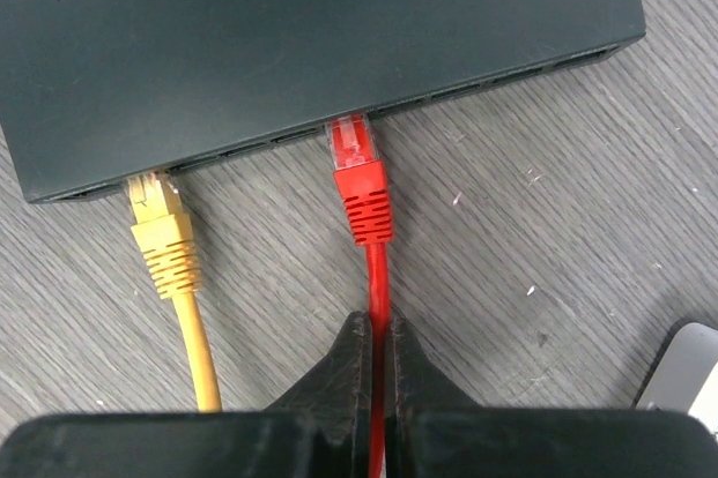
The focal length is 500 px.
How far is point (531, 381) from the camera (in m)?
0.150
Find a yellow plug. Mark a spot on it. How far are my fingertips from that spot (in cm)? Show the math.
Where the fingertips would meet: pixel (380, 328), depth ≈ 14.9 cm
Yellow plug: pixel (163, 229), depth ≈ 13.3 cm
Forward = object depth - fingertip depth = 13.3 - 14.9 = -1.6 cm
Right of the fingertips ≈ -5.7 cm
Down from the fingertips ≈ -2.8 cm
Total distance = sqrt(forward^2 + right^2 + down^2) = sqrt((-1.6)^2 + (-5.7)^2 + (-2.8)^2) = 6.5 cm
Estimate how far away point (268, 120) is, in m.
0.120
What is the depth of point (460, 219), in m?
0.145
